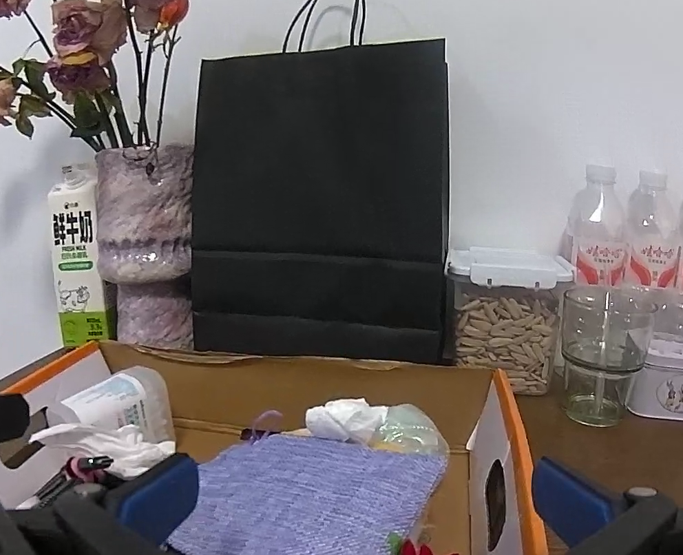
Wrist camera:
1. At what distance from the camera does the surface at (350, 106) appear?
449 mm
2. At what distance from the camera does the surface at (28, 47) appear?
654 mm
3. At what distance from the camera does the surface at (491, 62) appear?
507 mm
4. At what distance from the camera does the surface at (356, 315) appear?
479 mm
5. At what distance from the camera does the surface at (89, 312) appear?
589 mm
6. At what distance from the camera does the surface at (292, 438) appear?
268 mm
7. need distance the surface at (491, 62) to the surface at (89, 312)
555 mm
